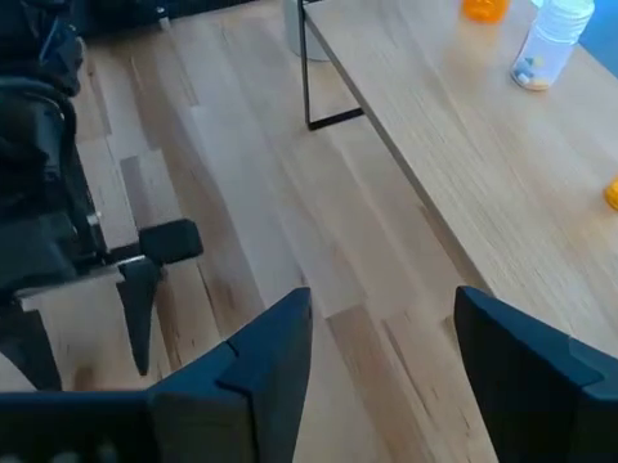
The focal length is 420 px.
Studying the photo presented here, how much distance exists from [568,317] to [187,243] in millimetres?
254

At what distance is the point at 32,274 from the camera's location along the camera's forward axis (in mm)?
269

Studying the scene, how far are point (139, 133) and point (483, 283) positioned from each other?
0.408 metres

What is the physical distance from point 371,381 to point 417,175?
0.178m

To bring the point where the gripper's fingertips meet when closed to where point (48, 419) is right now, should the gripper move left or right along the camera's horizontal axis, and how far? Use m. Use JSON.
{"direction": "left", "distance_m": 0.043}

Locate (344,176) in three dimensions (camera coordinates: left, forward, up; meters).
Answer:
(-0.039, 0.444, 0.058)

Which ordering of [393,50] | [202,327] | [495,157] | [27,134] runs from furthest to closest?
[202,327], [393,50], [495,157], [27,134]

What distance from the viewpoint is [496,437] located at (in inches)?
3.16

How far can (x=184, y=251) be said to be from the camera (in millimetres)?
315

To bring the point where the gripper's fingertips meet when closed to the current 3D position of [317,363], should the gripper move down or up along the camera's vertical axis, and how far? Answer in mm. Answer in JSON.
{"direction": "down", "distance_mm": 92}

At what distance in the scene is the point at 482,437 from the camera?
12.47 inches

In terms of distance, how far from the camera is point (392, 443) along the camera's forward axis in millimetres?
318

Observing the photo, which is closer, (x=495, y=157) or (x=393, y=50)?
(x=495, y=157)

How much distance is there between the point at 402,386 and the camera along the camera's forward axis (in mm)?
338

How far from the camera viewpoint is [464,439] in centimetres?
31.7

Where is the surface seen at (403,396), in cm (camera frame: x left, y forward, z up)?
(-7.8, 33.4, -13.5)

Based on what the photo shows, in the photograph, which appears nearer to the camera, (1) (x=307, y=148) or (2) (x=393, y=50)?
(2) (x=393, y=50)

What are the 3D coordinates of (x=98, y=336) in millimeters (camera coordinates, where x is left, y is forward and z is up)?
(177, 368, -89)

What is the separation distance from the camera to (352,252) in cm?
39.8

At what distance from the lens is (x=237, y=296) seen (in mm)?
381

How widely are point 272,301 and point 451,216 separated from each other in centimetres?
19.0

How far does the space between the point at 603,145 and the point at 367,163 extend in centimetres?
23.0

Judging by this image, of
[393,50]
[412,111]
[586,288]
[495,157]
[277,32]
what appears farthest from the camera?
[277,32]

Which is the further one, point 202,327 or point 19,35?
point 202,327

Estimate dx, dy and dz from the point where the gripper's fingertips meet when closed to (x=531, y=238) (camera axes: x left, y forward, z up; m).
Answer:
(-0.112, 0.130, 0.015)

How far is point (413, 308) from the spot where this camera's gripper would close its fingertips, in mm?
277

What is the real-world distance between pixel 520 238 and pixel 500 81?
135 millimetres
